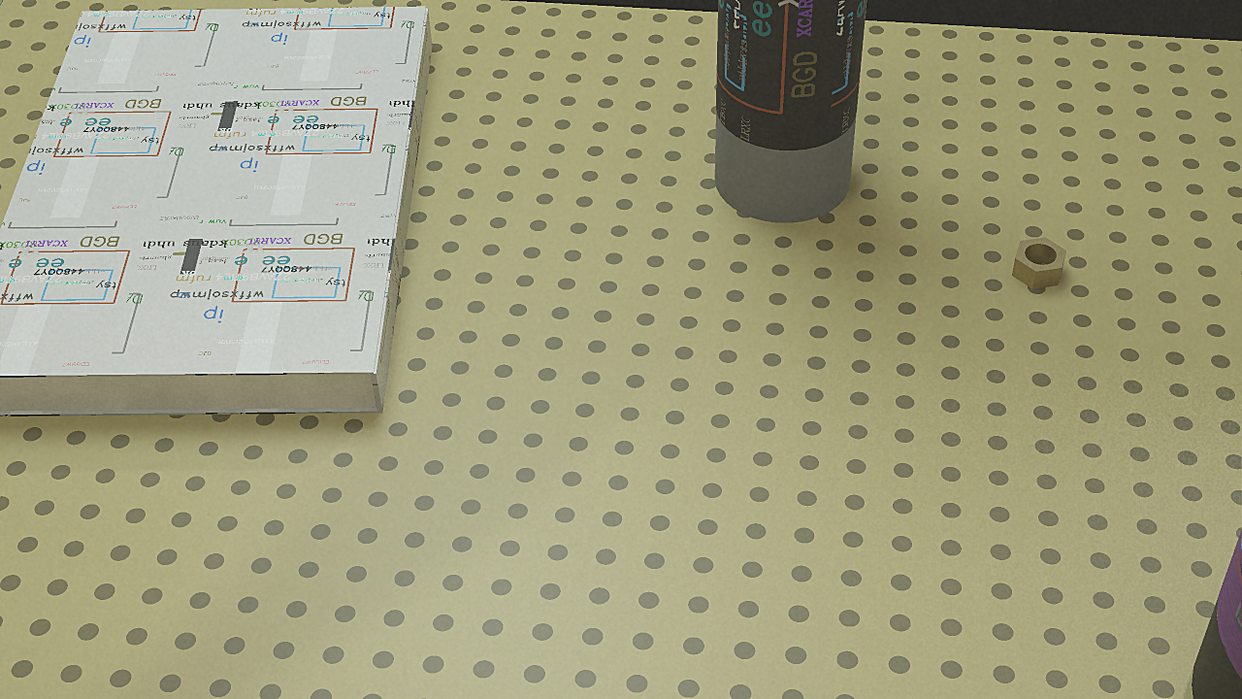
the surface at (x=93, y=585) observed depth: 64.7 cm.
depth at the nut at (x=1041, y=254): 75.3 cm.
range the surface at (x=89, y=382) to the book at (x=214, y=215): 9.7 cm.
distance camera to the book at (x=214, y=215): 75.4 cm.
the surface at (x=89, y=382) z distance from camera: 69.5 cm.
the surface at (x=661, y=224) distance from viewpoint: 77.8 cm.
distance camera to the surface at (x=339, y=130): 79.2 cm.
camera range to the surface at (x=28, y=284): 72.6 cm.
